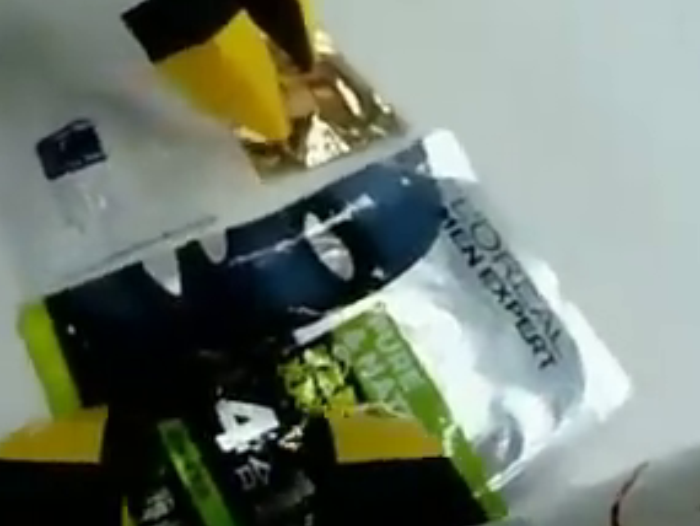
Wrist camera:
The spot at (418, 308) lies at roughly 0.158 meters from the camera.
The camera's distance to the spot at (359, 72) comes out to 0.209 meters.
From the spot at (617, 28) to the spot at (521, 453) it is 0.300 meters.
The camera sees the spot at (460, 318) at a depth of 0.160 meters.
